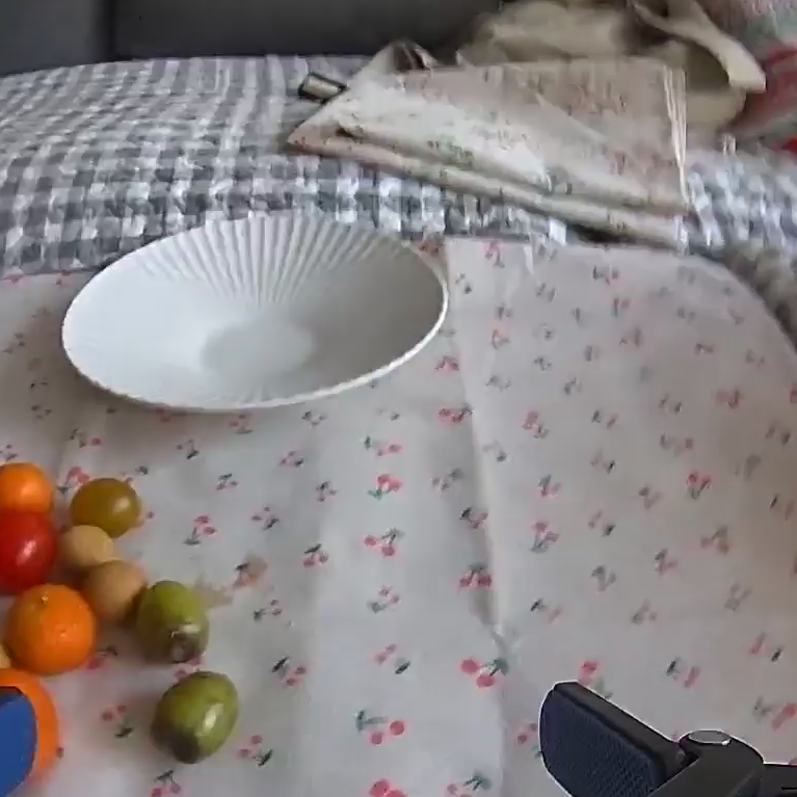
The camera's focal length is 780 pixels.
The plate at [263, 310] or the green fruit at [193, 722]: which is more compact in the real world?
the green fruit

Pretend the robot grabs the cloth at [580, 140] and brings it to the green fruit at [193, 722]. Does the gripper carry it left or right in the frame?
left

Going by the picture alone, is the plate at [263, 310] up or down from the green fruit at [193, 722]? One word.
up

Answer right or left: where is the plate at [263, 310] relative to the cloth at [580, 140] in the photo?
left

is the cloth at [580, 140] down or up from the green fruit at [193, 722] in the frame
up

